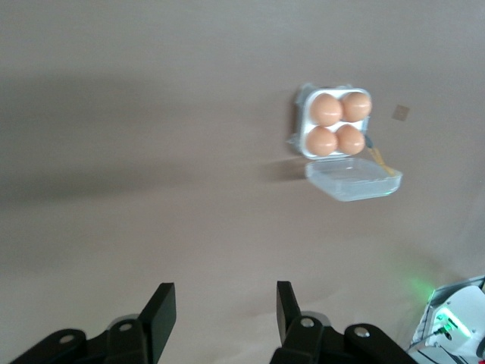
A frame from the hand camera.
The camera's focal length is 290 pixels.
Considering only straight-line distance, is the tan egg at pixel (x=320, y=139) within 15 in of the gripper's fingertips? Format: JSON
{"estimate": true}
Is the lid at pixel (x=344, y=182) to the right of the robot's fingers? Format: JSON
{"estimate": true}
